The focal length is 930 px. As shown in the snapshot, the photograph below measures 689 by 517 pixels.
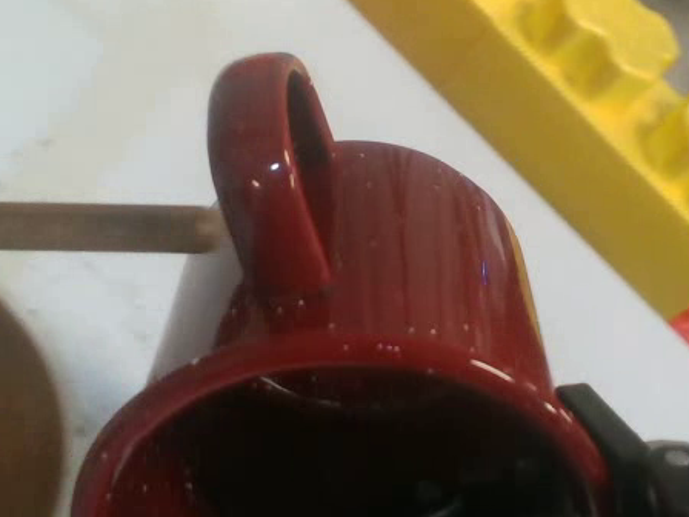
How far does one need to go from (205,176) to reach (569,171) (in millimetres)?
470

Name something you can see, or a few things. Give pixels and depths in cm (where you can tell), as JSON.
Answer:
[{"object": "red mug", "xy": [392, 299]}, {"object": "yellow block", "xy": [592, 86], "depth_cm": 78.8}]

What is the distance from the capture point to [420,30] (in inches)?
32.34

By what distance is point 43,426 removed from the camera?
0.313 meters

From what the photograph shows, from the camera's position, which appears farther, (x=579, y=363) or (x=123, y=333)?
(x=579, y=363)

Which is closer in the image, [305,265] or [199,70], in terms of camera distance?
[305,265]

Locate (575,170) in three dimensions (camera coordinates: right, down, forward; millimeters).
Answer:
(202, -77, 804)

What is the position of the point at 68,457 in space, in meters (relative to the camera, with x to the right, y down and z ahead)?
(-0.091, 0.066, 0.315)

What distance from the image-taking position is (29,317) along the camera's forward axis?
34.1 cm

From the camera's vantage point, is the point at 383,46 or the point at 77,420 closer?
the point at 77,420

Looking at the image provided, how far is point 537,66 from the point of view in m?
0.786

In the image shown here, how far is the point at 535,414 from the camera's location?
0.141 metres

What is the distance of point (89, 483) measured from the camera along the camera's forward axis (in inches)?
5.90

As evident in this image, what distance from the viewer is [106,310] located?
0.358 m

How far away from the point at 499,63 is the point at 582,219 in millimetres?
156

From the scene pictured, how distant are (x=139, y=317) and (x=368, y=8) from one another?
542 millimetres

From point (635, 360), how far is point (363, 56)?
0.223m

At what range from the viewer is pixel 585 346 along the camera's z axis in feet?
1.573
